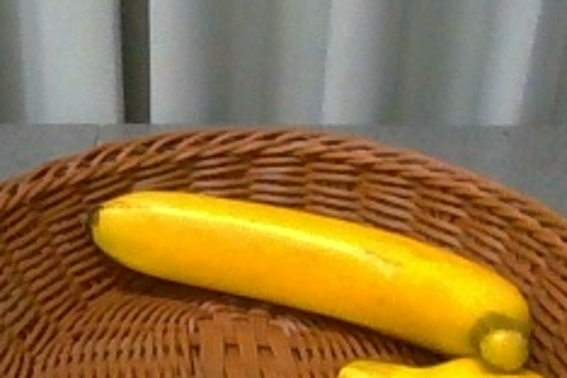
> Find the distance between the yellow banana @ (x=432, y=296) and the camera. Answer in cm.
Around 35.5cm.
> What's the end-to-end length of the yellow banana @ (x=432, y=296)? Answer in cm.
Around 18.1cm.
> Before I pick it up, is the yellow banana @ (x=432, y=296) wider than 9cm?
No.
